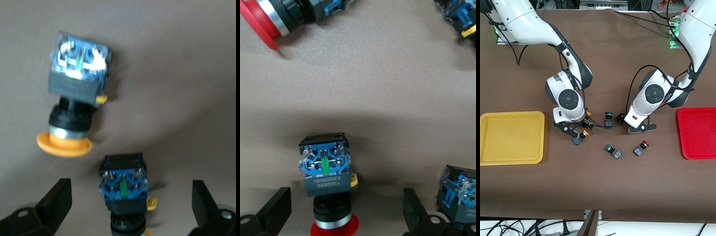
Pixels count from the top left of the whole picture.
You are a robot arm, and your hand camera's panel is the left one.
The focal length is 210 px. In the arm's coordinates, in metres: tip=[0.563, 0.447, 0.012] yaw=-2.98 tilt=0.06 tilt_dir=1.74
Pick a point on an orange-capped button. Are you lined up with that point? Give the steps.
Orange-capped button: pixel (77, 95)
Spot straight below the gripper: (133, 184)
Offset right in the picture ≈ -0.035 m
Offset up in the picture ≈ 0.074 m
Picture right, in the arm's axes = (cos(yaw), sin(yaw)) = (cos(-2.98), sin(-2.98)) = (-0.987, -0.161)
Picture up, in the arm's axes = (-sin(yaw), cos(yaw)) = (0.161, -0.987)
Move = offset right × picture right + offset up × picture up = -0.035 × (-0.987, -0.161) + 0.074 × (0.161, -0.987) = (0.046, -0.067) m
Goal = tip + move = (0.563, 0.447) + (0.046, -0.067) = (0.609, 0.380) m
Length of the move = √(0.046² + (-0.067)²) = 0.081 m
Lined up (within 0.02 m)? 0.081 ≥ 0.02, so no
